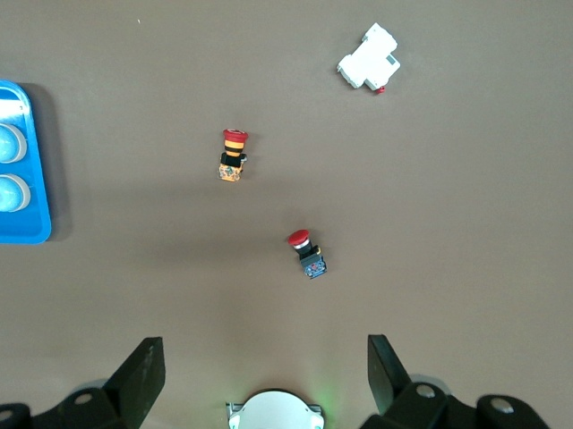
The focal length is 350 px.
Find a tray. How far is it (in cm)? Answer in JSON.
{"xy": [26, 234], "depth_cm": 59.3}
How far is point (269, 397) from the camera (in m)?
0.66
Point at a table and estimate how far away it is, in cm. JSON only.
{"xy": [260, 353], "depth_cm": 66.1}
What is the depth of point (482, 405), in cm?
9.7
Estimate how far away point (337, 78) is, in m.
0.52
